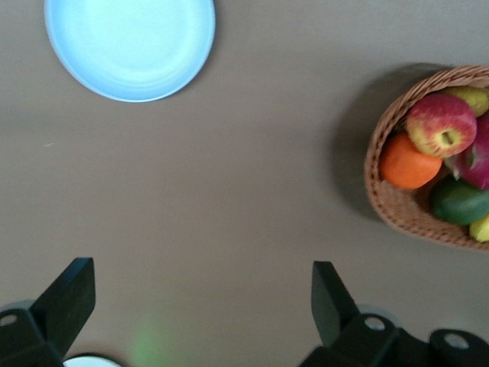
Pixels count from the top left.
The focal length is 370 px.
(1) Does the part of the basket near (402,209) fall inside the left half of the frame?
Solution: no
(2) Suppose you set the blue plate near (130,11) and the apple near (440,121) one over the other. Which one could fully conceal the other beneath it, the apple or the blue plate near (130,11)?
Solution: the blue plate
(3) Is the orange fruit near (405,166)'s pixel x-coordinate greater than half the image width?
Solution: yes
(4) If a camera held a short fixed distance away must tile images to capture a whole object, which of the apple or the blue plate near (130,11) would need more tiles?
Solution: the blue plate
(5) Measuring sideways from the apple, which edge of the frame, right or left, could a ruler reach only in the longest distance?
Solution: left
